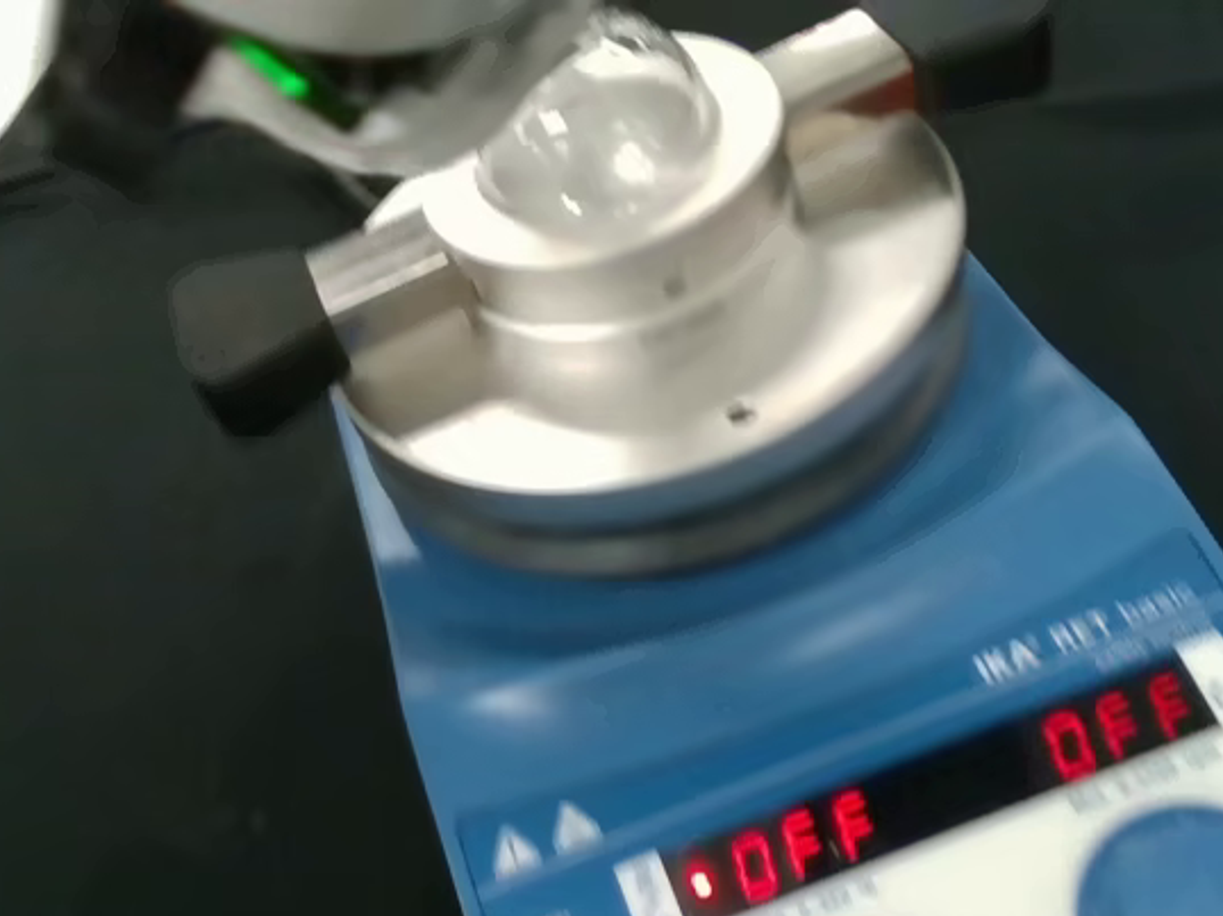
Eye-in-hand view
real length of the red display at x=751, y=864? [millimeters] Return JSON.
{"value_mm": 106}
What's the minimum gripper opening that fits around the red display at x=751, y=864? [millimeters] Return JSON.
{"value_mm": 14}
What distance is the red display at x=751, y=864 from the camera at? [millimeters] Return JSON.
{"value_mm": 267}
